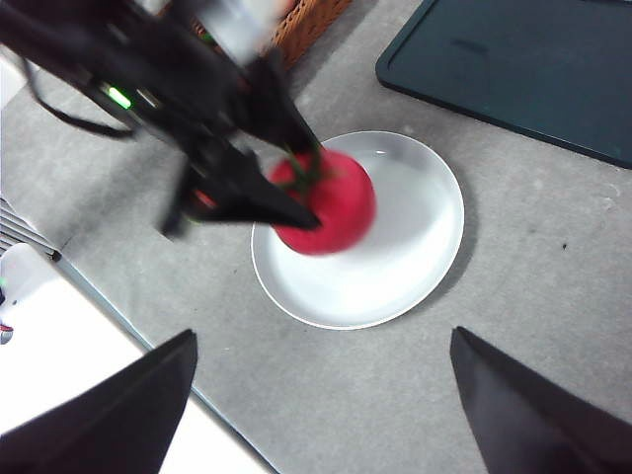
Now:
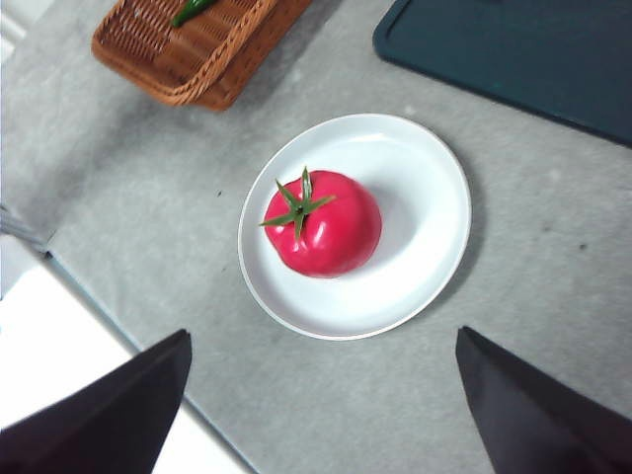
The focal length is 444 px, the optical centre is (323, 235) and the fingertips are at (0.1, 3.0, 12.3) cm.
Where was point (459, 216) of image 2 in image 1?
[454, 220]
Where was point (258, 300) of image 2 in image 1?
[268, 294]
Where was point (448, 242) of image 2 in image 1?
[444, 242]
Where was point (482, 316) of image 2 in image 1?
[476, 308]
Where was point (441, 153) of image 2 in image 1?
[437, 165]
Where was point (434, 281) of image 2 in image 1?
[431, 277]
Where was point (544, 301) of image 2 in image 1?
[531, 294]
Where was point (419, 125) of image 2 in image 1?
[416, 141]
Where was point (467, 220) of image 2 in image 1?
[461, 223]
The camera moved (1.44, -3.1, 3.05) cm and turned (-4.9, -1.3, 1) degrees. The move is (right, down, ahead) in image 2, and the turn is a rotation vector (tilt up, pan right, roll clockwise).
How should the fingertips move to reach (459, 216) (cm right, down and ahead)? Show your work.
In image 1: (454, 220)
Lens distortion: small
Corrected for the turn = (454, 220) rotated by (4.9, 1.3, -1) degrees = (465, 179)
Parallax in y = 179 - 216 = -37 px
Pixels from centre = 179 - 235 = -56 px
Depth = (focal length × move down - pixels from centre × move ahead) / parallax = (444 × (-3.1) - (-56) × 3.05) / (-37) = (-1376.4 - (-170.8)) / (-37) = -1205.6 / (-37) = 32.6 cm
Right of the camera = (x - centre x) × depth / focal length = (459 - 323) × 32.6 / 444 = 10.0 cm
Down from the camera = (y - centre y) × depth / focal length = (216 - 235) × 32.6 / 444 = -1.4 cm
From the fingertips = (right, down, depth) - fingertips = (10.0, -1.4, 32.6) - (0.1, 3.0, 12.3) = (9.9, -4.4, 20.3) cm
Between the fingers? no
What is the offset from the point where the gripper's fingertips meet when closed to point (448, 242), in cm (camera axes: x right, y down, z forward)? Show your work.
In image 1: (444, 242)
Lens distortion: small
Corrected for the turn = (444, 242) rotated by (4.9, 1.3, -1) degrees = (455, 202)
Parallax in y = 202 - 242 = -40 px
Pixels from centre = 202 - 235 = -33 px
Depth = (focal length × move down - pixels from centre × move ahead) / parallax = (444 × (-3.1) - (-33) × 3.05) / (-40) = (-1376.4 - (-100.65)) / (-40) = -1275.75 / (-40) = 31.9 cm
Right of the camera = (x - centre x) × depth / focal length = (448 - 323) × 31.9 / 444 = 9.0 cm
Down from the camera = (y - centre y) × depth / focal length = (242 - 235) × 31.9 / 444 = 0.5 cm
From the fingertips = (right, down, depth) - fingertips = (9.0, 0.5, 31.9) - (0.1, 3.0, 12.3) = (8.9, -2.5, 19.6) cm
Between the fingers? no
